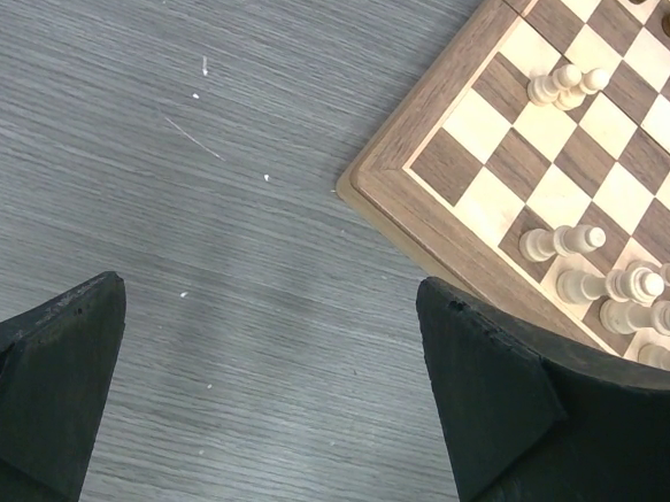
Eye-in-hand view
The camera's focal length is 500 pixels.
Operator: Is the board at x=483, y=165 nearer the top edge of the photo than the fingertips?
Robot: yes
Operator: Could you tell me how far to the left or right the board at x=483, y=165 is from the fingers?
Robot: right: 110 mm
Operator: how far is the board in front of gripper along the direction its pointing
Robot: approximately 110 mm
